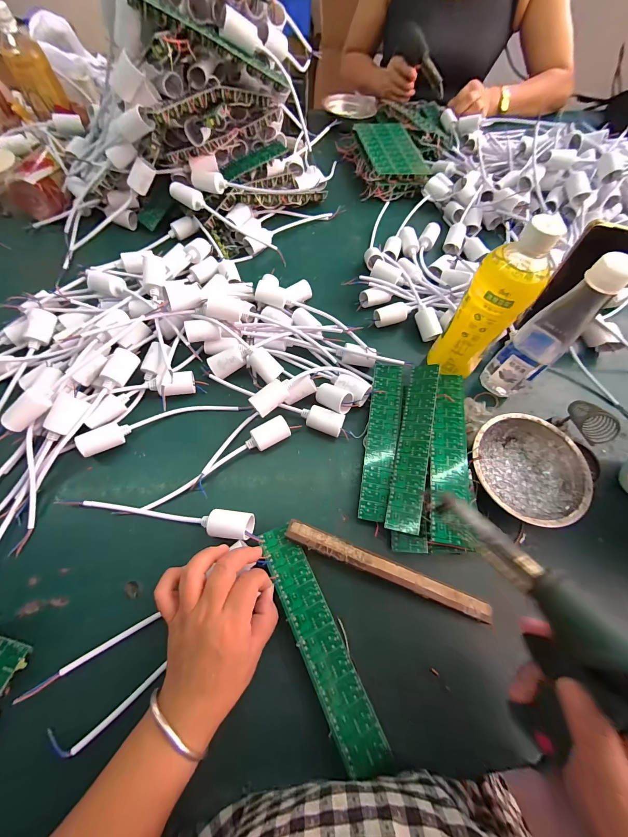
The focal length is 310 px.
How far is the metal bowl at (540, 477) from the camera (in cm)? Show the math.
Edges: (474, 473), (591, 473)
Real span ≈ 13.6 cm
Span in pixels = 591 - 474 = 117 px
Distance = focal length × real span / span in pixels = 310 × 13.6 / 117 = 36.0 cm
